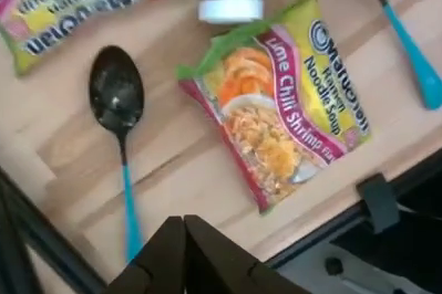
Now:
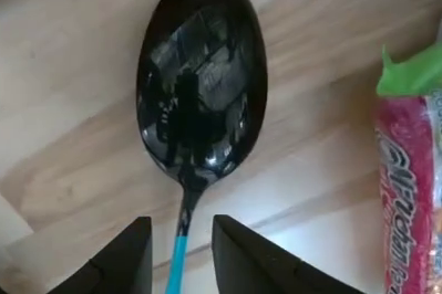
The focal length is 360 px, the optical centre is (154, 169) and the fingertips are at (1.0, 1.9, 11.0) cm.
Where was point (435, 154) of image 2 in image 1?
[207, 99]
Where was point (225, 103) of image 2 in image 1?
[129, 102]
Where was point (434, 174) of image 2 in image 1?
[211, 108]
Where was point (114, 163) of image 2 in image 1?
[89, 134]
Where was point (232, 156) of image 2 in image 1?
[136, 120]
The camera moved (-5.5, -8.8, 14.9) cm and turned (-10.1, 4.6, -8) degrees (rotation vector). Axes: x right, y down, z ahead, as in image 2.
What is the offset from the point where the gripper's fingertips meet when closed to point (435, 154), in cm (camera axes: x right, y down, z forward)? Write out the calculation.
In image 1: (207, 99)
Lens distortion: small
Corrected for the turn = (207, 99) rotated by (10.1, -4.6, 8) degrees = (194, 38)
Disparity in x = 194 - 435 = -241 px
Pixels from centre = 194 - 154 = 40 px
Depth = (focal length × move right - pixels from centre × move ahead) / disparity = (360 × (-5.5) - 40 × 14.9) / (-241) = (-1980 - 596) / (-241) = -2576 / (-241) = 10.7 cm
Right of the camera ≈ 8.5 cm
Down from the camera ≈ -0.5 cm
From the fingertips = (right, down, depth) - fingertips = (8.5, -0.5, 10.7) - (1.0, 1.9, 11.0) = (7.5, -2.4, -0.3) cm
Between the fingers? no
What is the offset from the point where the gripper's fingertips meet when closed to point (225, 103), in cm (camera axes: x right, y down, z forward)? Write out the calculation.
In image 1: (129, 102)
Lens distortion: small
Corrected for the turn = (129, 102) rotated by (10.1, -4.6, 8) degrees = (112, 28)
Disparity in x = 112 - 225 = -113 px
Pixels from centre = 112 - 154 = -42 px
Depth = (focal length × move right - pixels from centre × move ahead) / disparity = (360 × (-5.5) - (-42) × 14.9) / (-113) = (-1980 - (-625.8)) / (-113) = -1354.2 / (-113) = 12.0 cm
Right of the camera = (x - centre x) × depth / focal length = (225 - 154) × 12.0 / 360 = 2.4 cm
Down from the camera = (y - centre y) × depth / focal length = (103 - 169) × 12.0 / 360 = -2.2 cm
From the fingertips = (right, down, depth) - fingertips = (2.4, -2.2, 12.0) - (1.0, 1.9, 11.0) = (1.4, -4.1, 1.0) cm
Between the fingers? no
